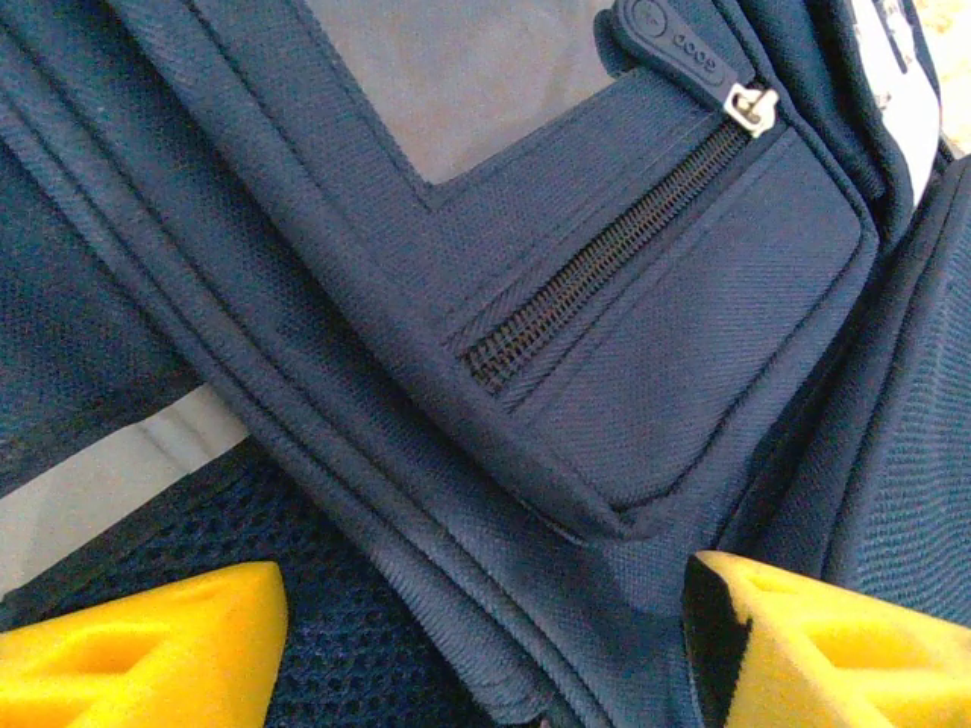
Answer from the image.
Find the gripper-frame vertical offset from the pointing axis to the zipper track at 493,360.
32 mm up
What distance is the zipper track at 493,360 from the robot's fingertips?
approximately 36 mm
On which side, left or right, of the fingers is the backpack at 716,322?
right
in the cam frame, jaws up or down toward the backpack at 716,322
up
